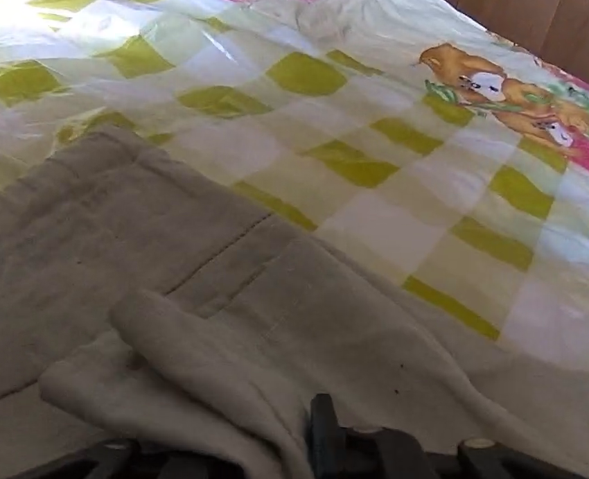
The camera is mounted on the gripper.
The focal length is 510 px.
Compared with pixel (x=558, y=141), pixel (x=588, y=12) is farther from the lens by 1168 mm.
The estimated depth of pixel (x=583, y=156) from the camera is 514 mm.
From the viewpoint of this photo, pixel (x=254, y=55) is 463 mm away.
